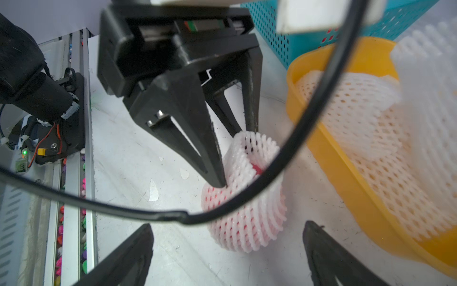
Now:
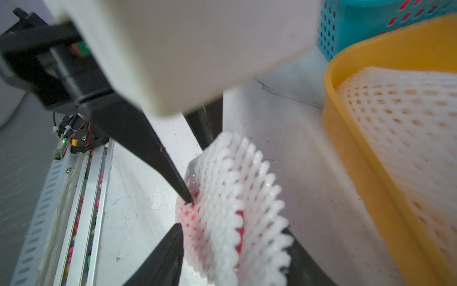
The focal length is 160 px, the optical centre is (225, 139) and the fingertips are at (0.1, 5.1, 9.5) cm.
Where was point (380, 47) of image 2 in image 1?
[318, 56]
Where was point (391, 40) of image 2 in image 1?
[324, 52]
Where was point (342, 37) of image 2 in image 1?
[293, 49]
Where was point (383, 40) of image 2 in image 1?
[321, 52]
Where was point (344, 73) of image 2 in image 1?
[298, 74]
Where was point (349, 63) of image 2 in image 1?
[301, 67]
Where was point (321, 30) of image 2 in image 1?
[278, 42]
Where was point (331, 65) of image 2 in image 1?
[291, 68]
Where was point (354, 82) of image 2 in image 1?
[305, 80]
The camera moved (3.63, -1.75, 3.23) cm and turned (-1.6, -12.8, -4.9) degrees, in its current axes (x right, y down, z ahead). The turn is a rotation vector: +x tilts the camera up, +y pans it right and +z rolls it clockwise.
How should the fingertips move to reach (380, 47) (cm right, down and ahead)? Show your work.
Match in image 1: (318, 56)
Lens distortion: small
Without the rotation = (318, 56) rotated by (1.6, 12.8, 4.9) degrees = (385, 45)
Shift in x = 385 − 380 = 5 px, too small to triangulate
Depth by eye ≈ 15.5 cm
Right of the camera ≈ 15.1 cm
Down from the camera ≈ -8.3 cm
Offset = (right, down, depth) − fingertips = (15.1, -8.3, 15.5) − (0.1, 5.1, 9.5) = (15.0, -13.4, 6.0) cm
Would closing now pinch that exact spot? no
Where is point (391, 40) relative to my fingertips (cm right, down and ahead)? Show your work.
Match in image 1: (324, 52)
Lens distortion: small
Without the rotation = (324, 52) rotated by (1.6, 12.8, 4.9) degrees = (395, 40)
Shift in x = 395 − 391 = 4 px, too small to triangulate
Depth by eye ≈ 15.0 cm
Right of the camera ≈ 15.6 cm
Down from the camera ≈ -8.7 cm
Offset = (right, down, depth) − fingertips = (15.6, -8.7, 15.0) − (0.1, 5.1, 9.5) = (15.5, -13.8, 5.5) cm
Would closing now pinch that exact spot? no
